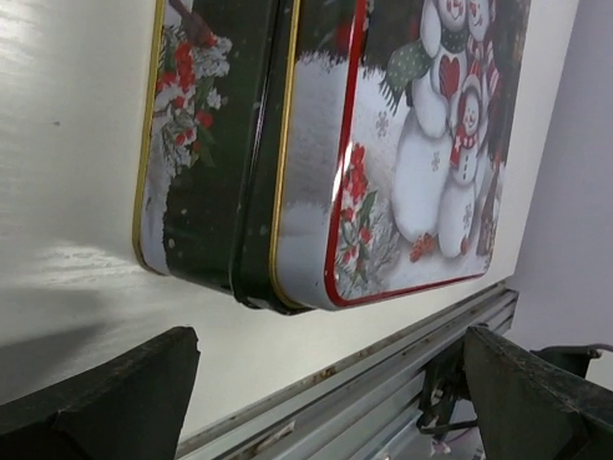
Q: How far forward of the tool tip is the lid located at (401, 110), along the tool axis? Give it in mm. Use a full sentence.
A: The along-axis distance from the fingertips to the lid located at (401, 110) works out to 44 mm.
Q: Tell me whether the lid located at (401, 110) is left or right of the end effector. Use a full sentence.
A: Aligning the TCP with the lid located at (401, 110) requires a shift to the right.
